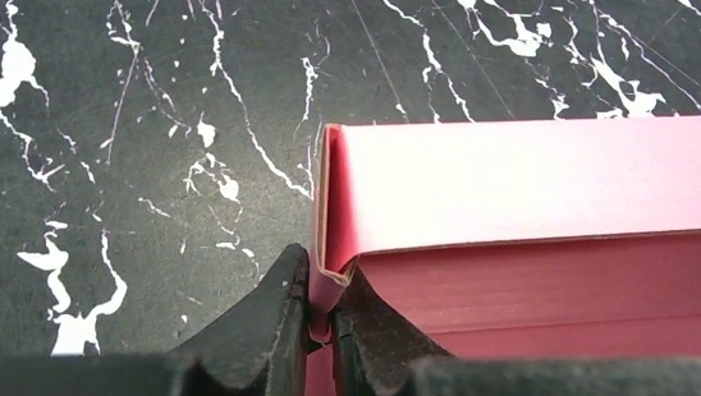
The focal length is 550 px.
In the depth comparison of pixel (361, 83) and pixel (266, 318), the closer one is pixel (266, 318).
In the depth comparison of pixel (36, 144) and pixel (283, 319), the closer one is pixel (283, 319).
In the depth comparison of pixel (399, 132) and pixel (126, 221), the closer one is pixel (399, 132).
From the viewpoint of this photo, pixel (563, 159) is 90 mm away.
As the crow flies, pixel (399, 132) to pixel (36, 144) is 135 mm.
The 3D distance between pixel (283, 319) and pixel (126, 221) comes to 92 mm.
